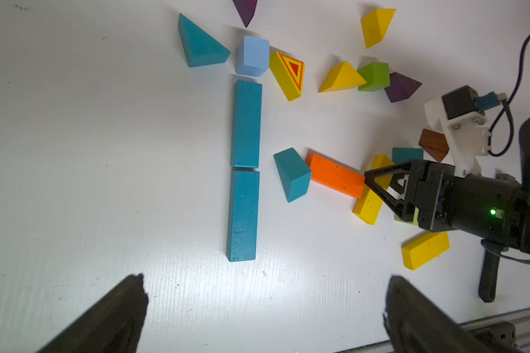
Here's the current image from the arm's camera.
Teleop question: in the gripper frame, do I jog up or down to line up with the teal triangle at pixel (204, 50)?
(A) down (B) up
B
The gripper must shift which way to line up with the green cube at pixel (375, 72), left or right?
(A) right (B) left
A
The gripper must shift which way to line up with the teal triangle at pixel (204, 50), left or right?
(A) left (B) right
A
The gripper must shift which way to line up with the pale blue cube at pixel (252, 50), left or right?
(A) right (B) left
B
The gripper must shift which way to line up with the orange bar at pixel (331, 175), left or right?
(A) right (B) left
A
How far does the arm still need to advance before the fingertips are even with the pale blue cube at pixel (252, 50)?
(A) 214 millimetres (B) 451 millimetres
A
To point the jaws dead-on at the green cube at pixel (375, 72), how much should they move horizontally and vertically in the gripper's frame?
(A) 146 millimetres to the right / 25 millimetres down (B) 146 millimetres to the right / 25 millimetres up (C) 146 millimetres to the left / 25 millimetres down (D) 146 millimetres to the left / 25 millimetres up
B
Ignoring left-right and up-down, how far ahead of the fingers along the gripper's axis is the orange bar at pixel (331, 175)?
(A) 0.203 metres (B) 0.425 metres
A
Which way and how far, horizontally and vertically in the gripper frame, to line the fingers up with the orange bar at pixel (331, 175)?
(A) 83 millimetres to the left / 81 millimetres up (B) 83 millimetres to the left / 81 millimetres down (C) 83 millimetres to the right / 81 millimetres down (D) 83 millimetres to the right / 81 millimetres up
C
